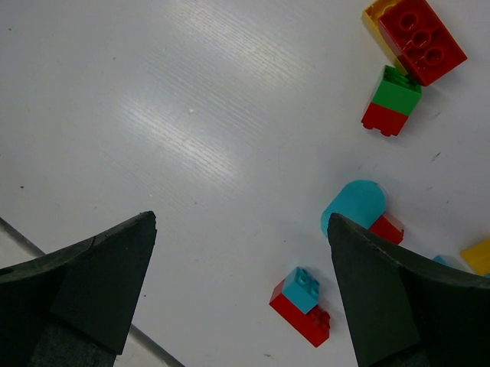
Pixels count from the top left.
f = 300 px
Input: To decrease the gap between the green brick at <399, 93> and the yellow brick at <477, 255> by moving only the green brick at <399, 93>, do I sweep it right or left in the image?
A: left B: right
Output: B
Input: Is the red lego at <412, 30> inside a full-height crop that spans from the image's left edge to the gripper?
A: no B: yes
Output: A
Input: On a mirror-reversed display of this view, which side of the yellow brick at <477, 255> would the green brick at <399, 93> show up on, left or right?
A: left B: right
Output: B
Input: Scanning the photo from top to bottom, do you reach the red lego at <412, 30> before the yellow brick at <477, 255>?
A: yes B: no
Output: A
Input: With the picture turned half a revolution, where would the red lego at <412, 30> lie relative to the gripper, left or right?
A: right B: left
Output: B
